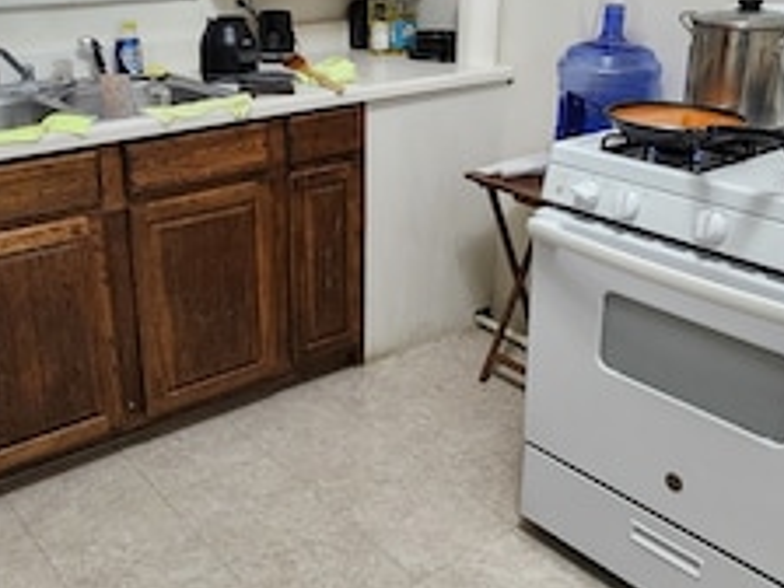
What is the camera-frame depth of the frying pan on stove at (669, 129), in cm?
195.0
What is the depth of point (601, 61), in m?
2.70
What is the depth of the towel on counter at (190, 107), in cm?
245.5
